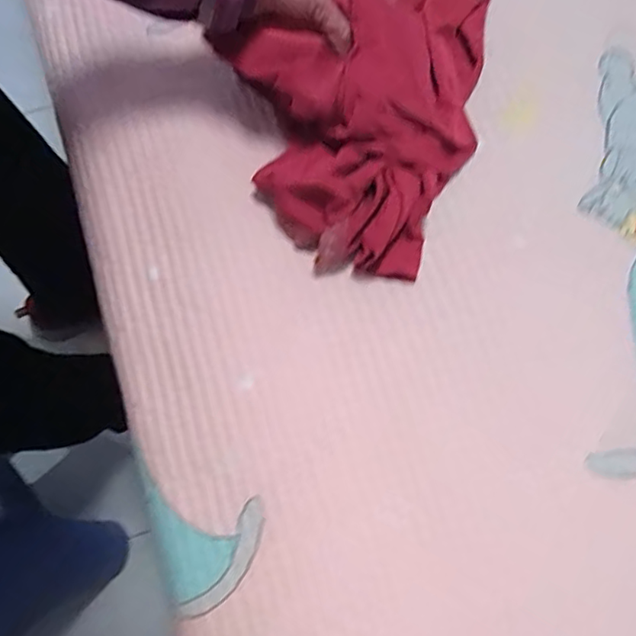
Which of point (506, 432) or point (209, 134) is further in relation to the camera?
point (209, 134)

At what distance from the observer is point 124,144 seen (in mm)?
515

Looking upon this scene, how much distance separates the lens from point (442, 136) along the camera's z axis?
468mm

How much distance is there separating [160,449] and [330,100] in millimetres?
304

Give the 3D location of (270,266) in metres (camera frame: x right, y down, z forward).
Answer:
(-0.039, -0.042, 0.480)

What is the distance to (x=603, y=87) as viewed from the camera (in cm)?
50.2

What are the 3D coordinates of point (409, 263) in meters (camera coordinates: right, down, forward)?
(0.075, -0.044, 0.469)

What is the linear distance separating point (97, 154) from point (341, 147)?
218 millimetres

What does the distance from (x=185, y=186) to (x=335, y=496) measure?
28.4cm

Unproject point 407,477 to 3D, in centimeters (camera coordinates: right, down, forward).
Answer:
(6.9, 12.2, 43.9)

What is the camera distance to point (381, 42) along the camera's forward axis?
18.21 inches

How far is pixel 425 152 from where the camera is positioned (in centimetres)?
46.2

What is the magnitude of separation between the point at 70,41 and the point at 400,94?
0.325 meters

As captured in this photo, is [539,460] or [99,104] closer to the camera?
[539,460]

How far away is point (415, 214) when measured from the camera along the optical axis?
1.524ft

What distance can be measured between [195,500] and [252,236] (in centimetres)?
21.4

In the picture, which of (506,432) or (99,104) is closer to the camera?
(506,432)

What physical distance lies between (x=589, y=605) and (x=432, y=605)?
0.365 ft

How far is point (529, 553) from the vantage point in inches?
16.32

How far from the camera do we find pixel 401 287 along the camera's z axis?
1.555ft

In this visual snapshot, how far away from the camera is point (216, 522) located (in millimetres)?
431
